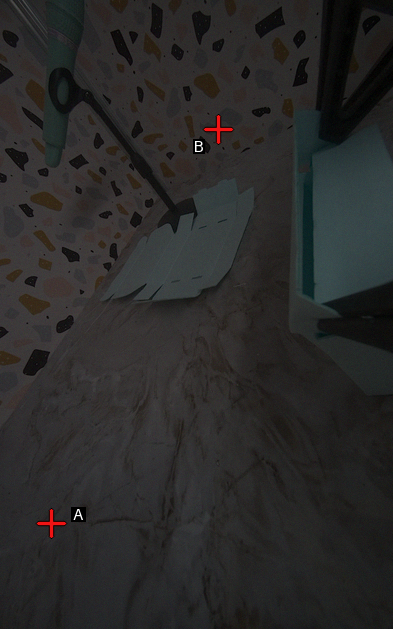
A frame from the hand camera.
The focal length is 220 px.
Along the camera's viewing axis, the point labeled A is 237 millimeters out.
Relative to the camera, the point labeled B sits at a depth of 627 millimeters.
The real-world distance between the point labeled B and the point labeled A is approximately 870 millimeters.
